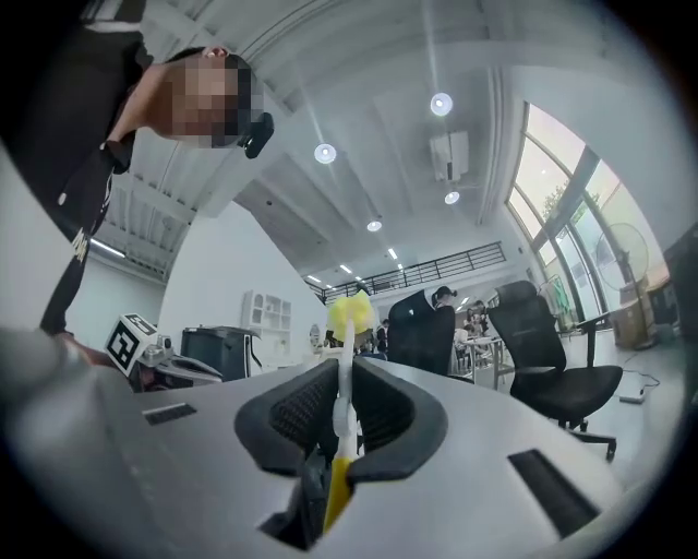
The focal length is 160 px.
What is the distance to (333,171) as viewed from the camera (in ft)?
14.916

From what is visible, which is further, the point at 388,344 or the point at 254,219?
the point at 254,219

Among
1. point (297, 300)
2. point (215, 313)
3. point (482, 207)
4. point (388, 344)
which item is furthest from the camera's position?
point (482, 207)

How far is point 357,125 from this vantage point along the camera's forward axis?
332.7 centimetres

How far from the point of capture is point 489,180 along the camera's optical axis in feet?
11.476

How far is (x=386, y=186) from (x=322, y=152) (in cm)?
246.2

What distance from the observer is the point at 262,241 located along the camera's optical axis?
330.5cm

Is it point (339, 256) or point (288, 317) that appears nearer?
point (288, 317)

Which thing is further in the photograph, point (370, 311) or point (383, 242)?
point (383, 242)

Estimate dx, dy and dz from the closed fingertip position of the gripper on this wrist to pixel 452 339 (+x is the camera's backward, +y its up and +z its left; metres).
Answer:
(-0.558, -0.237, -0.482)

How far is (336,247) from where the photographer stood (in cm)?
737.4

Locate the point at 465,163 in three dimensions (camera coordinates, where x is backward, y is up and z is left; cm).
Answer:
(-351.2, 321.3, -325.6)

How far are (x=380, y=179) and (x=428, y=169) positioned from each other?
1531 mm

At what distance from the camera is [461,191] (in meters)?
4.464

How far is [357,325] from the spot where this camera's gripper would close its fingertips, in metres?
0.061

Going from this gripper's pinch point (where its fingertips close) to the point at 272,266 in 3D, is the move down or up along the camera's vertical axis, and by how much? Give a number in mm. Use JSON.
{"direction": "up", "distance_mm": 268}

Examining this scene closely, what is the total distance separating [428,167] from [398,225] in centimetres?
254.1

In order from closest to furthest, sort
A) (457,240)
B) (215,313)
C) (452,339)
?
(452,339), (215,313), (457,240)

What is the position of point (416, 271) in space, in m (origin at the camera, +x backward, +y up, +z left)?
(-6.044, 0.212, -2.546)

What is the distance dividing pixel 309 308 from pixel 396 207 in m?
4.689

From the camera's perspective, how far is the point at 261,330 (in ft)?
8.465

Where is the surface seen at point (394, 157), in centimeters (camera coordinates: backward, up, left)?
(-411.9, 350.7, -130.4)

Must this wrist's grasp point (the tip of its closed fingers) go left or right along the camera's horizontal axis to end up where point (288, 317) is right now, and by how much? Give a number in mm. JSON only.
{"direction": "left", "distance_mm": 1275}

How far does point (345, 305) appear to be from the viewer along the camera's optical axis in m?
0.185

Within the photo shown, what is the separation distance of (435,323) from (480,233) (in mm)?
6357

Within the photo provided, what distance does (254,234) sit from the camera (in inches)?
123.91

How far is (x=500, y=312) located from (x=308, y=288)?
4.068m
